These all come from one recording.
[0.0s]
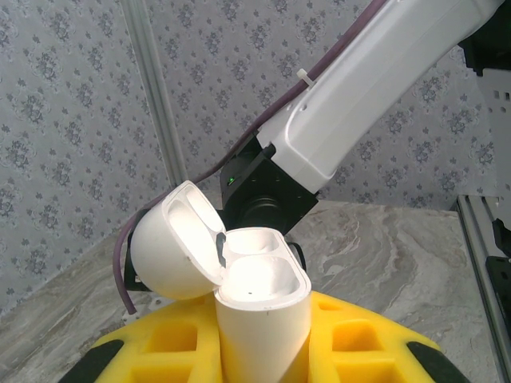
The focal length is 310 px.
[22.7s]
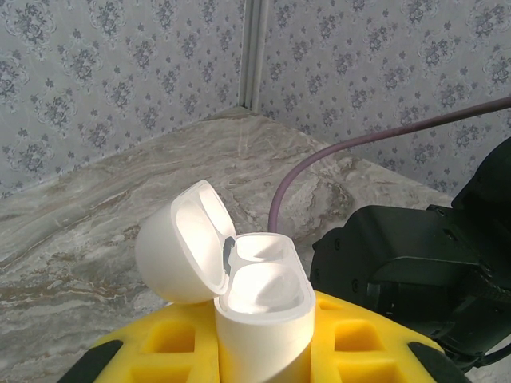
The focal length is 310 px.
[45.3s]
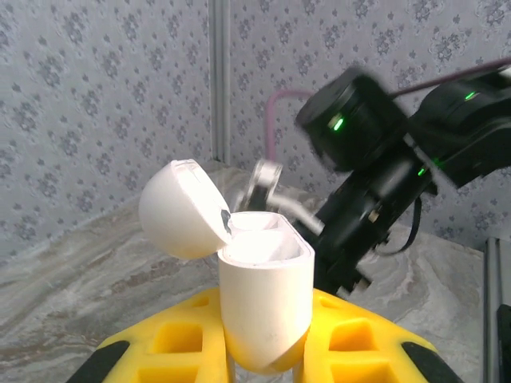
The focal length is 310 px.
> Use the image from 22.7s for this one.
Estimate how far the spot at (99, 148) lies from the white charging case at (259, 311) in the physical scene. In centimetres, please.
62.7 centimetres
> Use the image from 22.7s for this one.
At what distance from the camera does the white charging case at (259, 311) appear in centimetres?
6.4 centimetres
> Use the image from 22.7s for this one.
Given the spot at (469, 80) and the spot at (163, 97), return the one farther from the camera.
the spot at (163, 97)
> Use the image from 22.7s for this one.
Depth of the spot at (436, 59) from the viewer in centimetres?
59.1 centimetres
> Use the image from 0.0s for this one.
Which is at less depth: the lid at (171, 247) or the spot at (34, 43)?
the lid at (171, 247)
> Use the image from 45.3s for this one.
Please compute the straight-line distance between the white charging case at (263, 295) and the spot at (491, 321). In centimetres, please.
58.2 centimetres
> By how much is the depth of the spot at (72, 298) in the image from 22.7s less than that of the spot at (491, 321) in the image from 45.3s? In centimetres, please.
12.1 centimetres
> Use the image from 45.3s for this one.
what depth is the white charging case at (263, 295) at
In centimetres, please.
6.1 centimetres
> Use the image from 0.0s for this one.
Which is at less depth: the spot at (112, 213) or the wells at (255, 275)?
the wells at (255, 275)
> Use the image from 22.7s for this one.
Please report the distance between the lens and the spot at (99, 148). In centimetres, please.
59.9 centimetres
